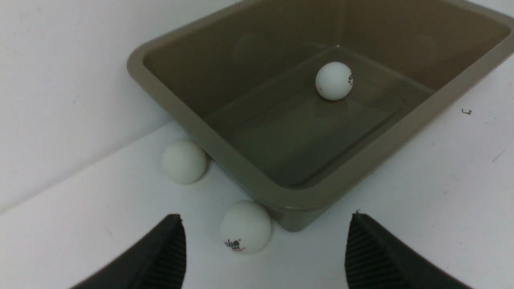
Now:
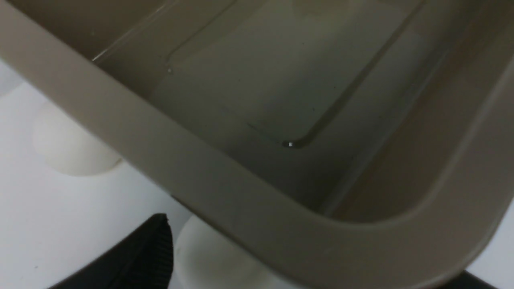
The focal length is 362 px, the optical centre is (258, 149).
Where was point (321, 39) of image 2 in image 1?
[320, 130]
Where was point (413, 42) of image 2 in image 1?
[374, 139]
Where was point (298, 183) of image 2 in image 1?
hidden
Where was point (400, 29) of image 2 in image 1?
[368, 131]
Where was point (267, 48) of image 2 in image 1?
[287, 131]
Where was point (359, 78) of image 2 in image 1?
[337, 154]
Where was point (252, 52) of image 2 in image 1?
[278, 132]
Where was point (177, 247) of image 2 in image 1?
[217, 224]
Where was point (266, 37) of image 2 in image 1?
[287, 124]
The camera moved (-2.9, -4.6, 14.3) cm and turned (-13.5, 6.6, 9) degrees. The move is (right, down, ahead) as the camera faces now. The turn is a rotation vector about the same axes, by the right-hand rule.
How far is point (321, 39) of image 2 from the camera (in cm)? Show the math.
In image 1: (320, 130)
Lens distortion: small
Without the rotation = (320, 130) rotated by (13.5, -6.6, -9) degrees = (269, 36)
Parallax in x = 269 - 321 = -52 px
Pixels from centre = 269 - 258 = 11 px
Depth = (focal length × move right - pixels from centre × move ahead) / parallax = (362 × (-2.9) - 11 × 14.3) / (-52) = (-1049.8 - 157.3) / (-52) = -1207.1 / (-52) = 23.2 cm
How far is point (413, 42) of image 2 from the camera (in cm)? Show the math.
In image 1: (374, 139)
Lens distortion: small
Without the rotation = (374, 139) rotated by (13.5, -6.6, -9) degrees = (323, 38)
Parallax in x = 323 - 413 = -90 px
Pixels from centre = 323 - 258 = 65 px
Depth = (focal length × move right - pixels from centre × move ahead) / parallax = (362 × (-2.9) - 65 × 14.3) / (-90) = (-1049.8 - 929.5) / (-90) = -1979.3 / (-90) = 22.0 cm
